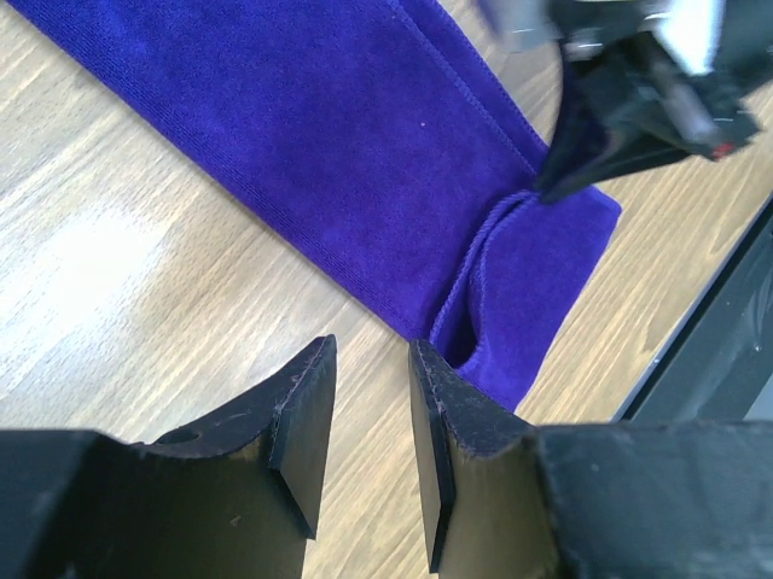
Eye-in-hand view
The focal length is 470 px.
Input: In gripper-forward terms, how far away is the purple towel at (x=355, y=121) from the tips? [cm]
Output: 15.0 cm.
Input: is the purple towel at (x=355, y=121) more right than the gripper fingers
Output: No.
